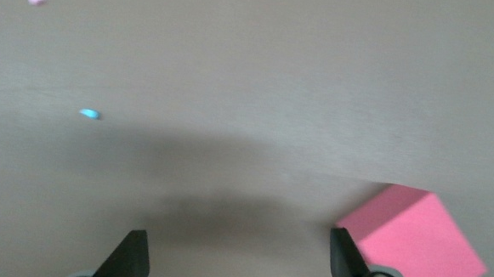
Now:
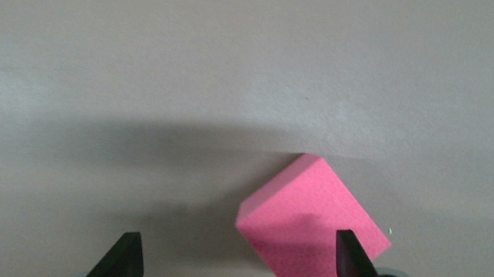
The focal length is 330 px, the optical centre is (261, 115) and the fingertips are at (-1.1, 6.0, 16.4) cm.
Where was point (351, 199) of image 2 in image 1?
[453, 229]
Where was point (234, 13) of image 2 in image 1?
[337, 59]
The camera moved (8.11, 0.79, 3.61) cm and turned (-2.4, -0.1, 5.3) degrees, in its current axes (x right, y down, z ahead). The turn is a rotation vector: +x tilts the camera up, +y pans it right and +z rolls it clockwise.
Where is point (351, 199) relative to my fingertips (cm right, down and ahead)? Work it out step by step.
Match in image 1: (453, 229)
Lens distortion: small
Without the rotation = (453, 229) rotated by (2.4, 0.1, -5.3) degrees = (460, 196)
Parallax in x = 460 − 351 = 109 px
Pixels from centre = 460 − 261 = 199 px
Depth = (focal length × move right − pixels from centre × move ahead) ÷ parallax = (330 × 8.11 − 199 × 3.61) ÷ 109 = (2676.3 − 718.39) ÷ 109 = 1957.91 ÷ 109 = 18.0 cm
Right of the camera = (x − centre x) × depth ÷ focal length = (351 − 261) × 18.0 ÷ 330 = 4.9 cm
Down from the camera = (y − centre y) × depth ÷ focal length = (199 − 115) × 18.0 ÷ 330 = 4.6 cm
Offset = (right, down, depth) − fingertips = (4.9, 4.6, 18.0) − (-1.1, 6.0, 16.4) = (6.0, -1.4, 1.6) cm
Between the fingers? no
